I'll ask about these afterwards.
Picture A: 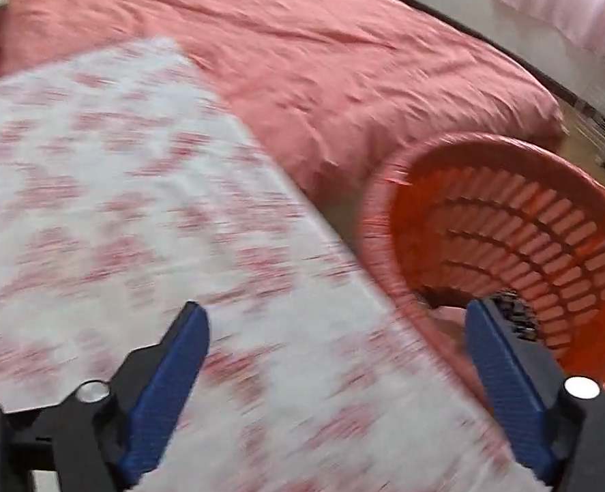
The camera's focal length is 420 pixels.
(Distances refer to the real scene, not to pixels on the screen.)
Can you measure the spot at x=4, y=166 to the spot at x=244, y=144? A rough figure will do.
8 inches
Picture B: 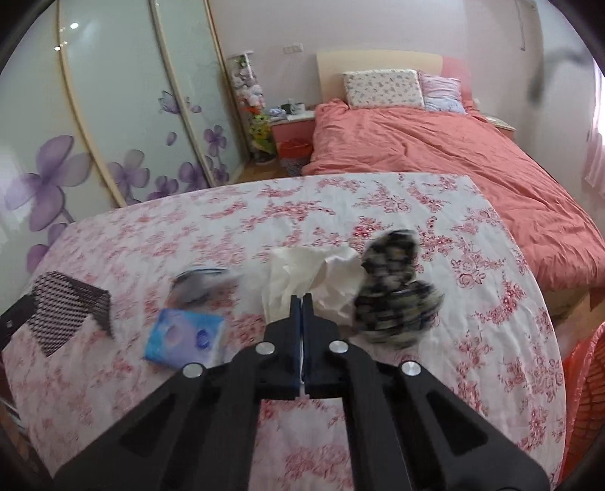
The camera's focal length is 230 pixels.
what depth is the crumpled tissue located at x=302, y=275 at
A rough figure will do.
7 inches
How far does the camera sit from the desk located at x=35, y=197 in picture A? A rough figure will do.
11 inches
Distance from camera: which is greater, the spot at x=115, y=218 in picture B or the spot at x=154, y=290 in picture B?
The spot at x=115, y=218 in picture B
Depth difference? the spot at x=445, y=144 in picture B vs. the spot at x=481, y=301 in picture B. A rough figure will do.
34 inches
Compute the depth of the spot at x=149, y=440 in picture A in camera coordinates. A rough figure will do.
3 inches
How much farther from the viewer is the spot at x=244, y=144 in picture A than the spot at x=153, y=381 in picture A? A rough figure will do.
10 inches
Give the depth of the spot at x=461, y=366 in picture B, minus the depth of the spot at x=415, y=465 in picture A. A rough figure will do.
-2 inches
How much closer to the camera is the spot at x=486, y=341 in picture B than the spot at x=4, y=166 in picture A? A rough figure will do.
6 inches
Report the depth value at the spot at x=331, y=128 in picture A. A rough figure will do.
31 inches
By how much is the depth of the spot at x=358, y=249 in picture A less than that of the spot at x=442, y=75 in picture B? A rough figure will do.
44 inches
